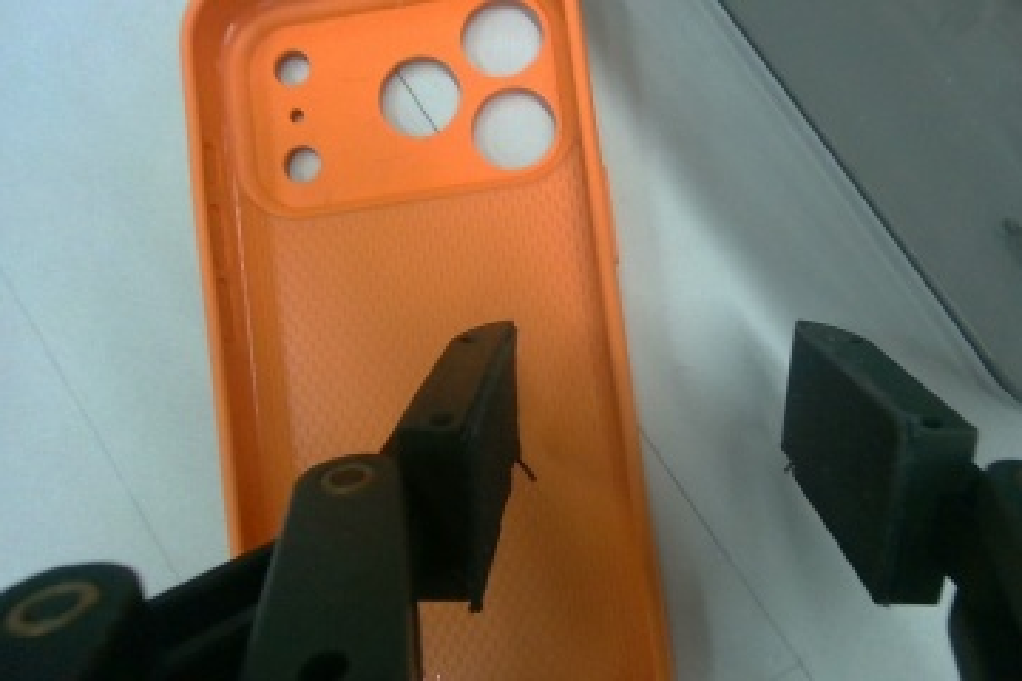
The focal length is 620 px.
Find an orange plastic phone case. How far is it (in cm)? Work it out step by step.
Position in the image: (424, 245)
Edge pixels: (214, 363), (620, 318)
Apparent span = √((620 - 214)² + (363 - 318)²) = 408 px
Actual span ≈ 7.6 cm
Depth = focal length × actual span / apparent span = 620 × 7.6 / 408 = 11.5 cm
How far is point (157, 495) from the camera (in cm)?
12.5
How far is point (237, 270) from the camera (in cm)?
12.1
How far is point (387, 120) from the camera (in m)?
0.126
